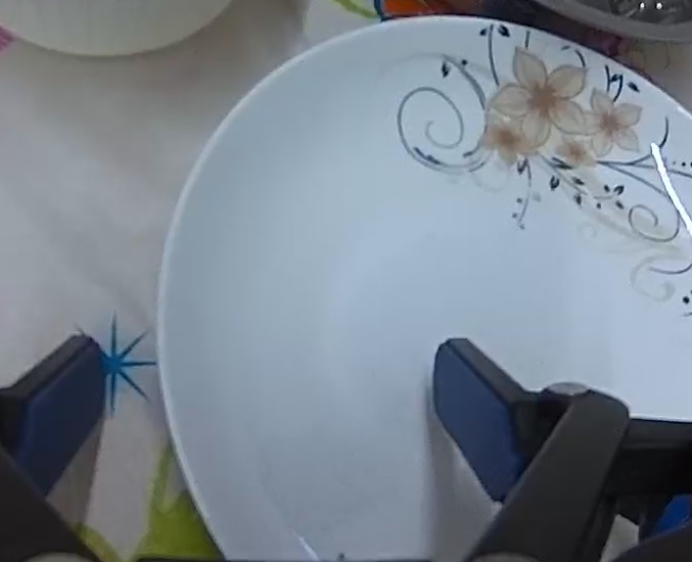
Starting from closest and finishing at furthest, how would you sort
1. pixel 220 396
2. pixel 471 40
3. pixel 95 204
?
pixel 220 396
pixel 95 204
pixel 471 40

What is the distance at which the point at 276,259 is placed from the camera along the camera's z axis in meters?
0.17

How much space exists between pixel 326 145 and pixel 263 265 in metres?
0.04

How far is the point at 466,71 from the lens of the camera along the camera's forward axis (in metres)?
0.20

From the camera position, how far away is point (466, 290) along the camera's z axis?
196 mm

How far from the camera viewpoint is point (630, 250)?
0.691 feet

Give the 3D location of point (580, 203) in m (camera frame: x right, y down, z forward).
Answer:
(0.068, -0.021, 0.212)

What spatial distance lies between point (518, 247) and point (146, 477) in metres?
0.11

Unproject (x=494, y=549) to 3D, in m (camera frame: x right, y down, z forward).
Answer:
(0.015, 0.026, 0.071)

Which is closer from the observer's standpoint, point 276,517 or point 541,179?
point 276,517

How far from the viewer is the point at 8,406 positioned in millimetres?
104

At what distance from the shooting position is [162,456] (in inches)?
6.18

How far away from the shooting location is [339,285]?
0.610ft

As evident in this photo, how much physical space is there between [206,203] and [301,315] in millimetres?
37

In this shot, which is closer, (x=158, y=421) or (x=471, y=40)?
(x=158, y=421)

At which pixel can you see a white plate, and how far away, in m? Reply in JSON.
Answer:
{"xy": [467, 264], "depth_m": 0.199}

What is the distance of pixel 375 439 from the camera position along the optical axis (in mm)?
172

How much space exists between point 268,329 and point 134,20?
0.256 ft
